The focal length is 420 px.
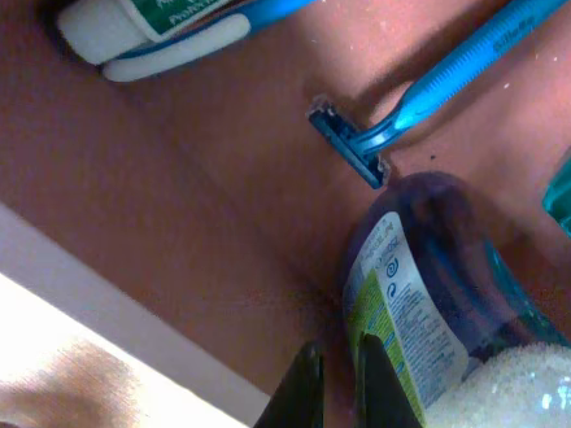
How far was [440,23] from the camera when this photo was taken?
0.14 meters

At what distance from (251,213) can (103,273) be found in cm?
8.9

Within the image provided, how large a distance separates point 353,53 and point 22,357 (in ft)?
0.73

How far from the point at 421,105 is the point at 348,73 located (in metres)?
0.03

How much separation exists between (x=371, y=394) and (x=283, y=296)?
10.9 cm

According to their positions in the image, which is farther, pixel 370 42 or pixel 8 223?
pixel 370 42

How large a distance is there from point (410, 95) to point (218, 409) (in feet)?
0.37

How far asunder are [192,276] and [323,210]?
7.3 centimetres

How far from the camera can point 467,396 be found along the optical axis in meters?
0.10

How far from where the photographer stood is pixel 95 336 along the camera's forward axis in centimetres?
9.0

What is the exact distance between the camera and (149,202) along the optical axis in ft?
0.43

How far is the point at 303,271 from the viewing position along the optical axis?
203 millimetres

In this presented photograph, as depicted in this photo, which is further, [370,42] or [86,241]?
[370,42]

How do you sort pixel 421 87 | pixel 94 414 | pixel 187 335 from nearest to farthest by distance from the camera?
pixel 187 335
pixel 421 87
pixel 94 414

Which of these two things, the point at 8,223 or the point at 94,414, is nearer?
the point at 8,223

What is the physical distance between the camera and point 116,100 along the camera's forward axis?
0.467 feet

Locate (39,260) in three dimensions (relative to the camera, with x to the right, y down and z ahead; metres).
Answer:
(-0.048, 0.009, 0.087)

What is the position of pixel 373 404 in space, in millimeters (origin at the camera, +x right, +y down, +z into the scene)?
(14, 30, 64)

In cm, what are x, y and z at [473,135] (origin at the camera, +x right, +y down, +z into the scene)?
(7.6, -3.2, 16.5)

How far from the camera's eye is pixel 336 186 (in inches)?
6.93

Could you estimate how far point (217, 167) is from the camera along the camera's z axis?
0.17 meters

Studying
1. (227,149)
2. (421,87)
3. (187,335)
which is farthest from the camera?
(227,149)

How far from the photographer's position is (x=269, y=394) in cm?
13.1
